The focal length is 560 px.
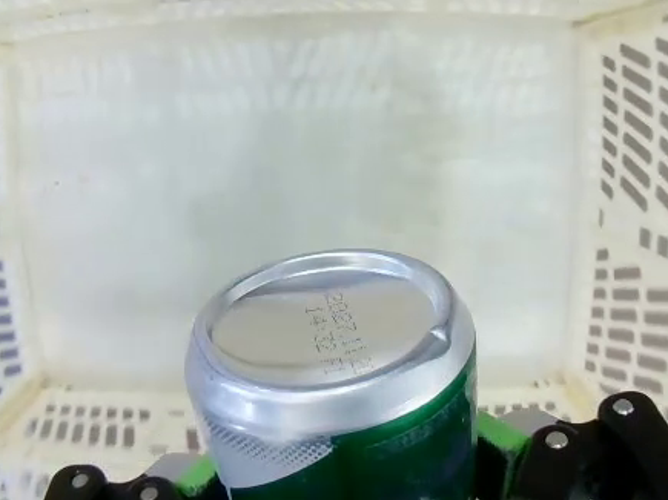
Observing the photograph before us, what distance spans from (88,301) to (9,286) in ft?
0.174

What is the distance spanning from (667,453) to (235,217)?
0.270 m

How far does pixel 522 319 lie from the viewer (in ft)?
1.161

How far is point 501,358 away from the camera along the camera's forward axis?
358 millimetres

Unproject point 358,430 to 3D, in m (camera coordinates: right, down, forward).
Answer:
(0.005, 0.032, 0.094)

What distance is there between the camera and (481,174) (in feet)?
1.084

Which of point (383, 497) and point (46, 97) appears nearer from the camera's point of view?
point (383, 497)

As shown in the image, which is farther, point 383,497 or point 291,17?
point 291,17

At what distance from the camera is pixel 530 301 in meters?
0.352

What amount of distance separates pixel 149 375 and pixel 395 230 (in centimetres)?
18.2

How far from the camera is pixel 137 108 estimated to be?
0.307m

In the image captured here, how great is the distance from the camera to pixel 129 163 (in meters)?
0.314

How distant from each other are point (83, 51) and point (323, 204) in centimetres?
17.3

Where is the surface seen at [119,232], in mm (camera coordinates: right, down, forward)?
(-130, -10, 322)

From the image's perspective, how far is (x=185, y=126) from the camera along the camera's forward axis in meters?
0.312

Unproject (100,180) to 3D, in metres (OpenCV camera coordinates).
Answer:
(-0.140, -0.042, 0.314)

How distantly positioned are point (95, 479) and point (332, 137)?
250 millimetres

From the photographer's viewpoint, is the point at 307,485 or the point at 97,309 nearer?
the point at 307,485

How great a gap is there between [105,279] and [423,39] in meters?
0.243

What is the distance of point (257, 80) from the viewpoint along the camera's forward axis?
309 millimetres

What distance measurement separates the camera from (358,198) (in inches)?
12.95
